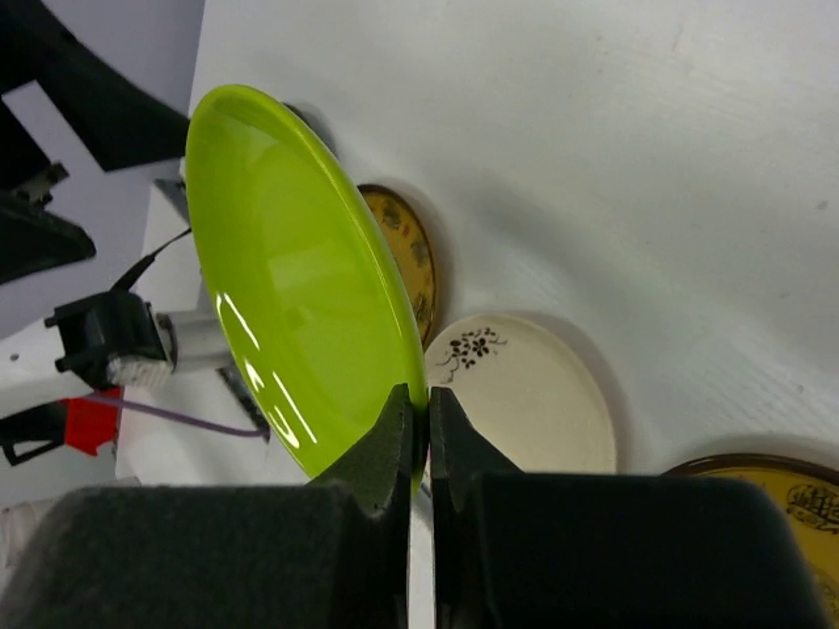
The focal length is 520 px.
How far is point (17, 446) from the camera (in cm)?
160.5
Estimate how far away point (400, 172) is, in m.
0.381
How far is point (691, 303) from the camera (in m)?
0.250
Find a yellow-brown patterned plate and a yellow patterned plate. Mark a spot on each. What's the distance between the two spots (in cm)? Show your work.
Yellow-brown patterned plate: pixel (409, 243), depth ≈ 37.4 cm
Yellow patterned plate: pixel (802, 488), depth ≈ 21.9 cm
Difference in the image plane ≈ 21.6 cm
Depth difference = 37.4 − 21.9 = 15.5 cm
Straight-line distance = √(difference in the image plane² + depth difference²) = √(21.6² + 15.5²) = 26.6 cm
